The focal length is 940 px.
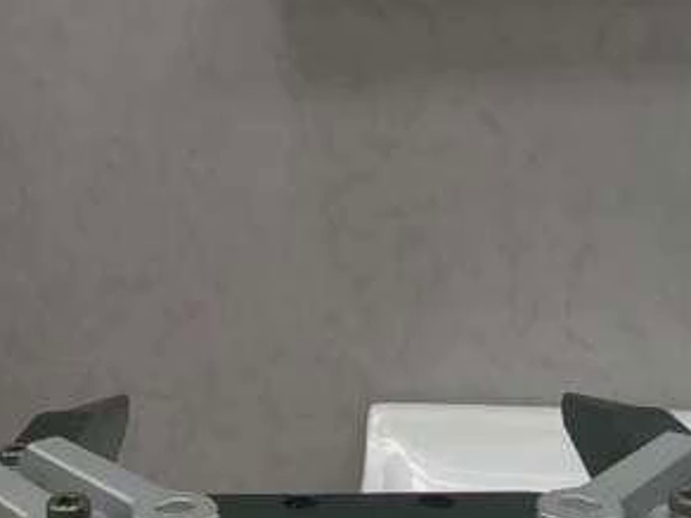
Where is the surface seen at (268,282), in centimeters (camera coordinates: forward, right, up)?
(70.1, -5.8, -1.7)

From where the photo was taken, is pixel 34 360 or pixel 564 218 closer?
pixel 564 218

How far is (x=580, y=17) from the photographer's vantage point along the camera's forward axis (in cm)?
62.6

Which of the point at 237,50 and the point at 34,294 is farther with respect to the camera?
the point at 34,294

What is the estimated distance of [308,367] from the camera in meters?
0.715

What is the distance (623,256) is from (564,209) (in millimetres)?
54

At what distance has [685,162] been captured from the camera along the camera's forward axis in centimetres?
64.2

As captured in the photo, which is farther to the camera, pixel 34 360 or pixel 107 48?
pixel 34 360

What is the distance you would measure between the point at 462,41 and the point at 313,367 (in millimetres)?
268

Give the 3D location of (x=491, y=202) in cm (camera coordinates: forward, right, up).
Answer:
(66.6, 10.4, 4.1)

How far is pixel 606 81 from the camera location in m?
0.634

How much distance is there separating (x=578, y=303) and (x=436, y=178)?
13.6cm

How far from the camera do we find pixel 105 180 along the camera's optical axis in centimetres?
69.7

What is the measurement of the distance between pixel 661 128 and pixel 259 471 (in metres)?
0.398

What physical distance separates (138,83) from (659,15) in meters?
0.369

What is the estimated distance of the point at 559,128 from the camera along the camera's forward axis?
2.120ft

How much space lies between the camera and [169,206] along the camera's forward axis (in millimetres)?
696

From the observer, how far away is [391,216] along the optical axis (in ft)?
2.220

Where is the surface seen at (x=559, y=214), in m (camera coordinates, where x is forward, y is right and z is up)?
(0.661, 0.151, 0.033)

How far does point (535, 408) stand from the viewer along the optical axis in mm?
696

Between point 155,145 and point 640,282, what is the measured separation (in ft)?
1.199
